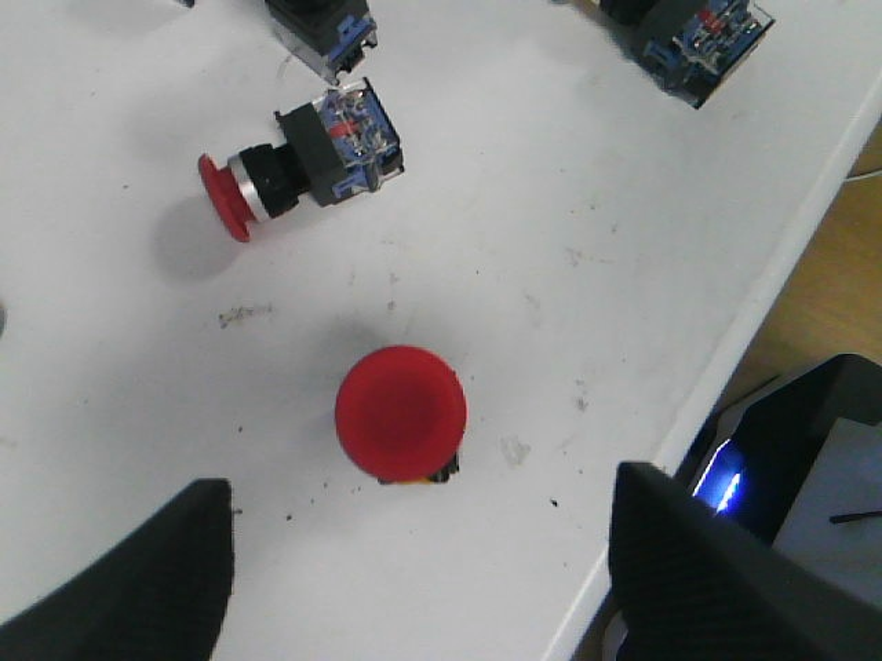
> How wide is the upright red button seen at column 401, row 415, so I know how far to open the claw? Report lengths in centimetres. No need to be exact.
Approximately 4 centimetres.
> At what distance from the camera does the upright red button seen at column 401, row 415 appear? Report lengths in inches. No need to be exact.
Around 8 inches.
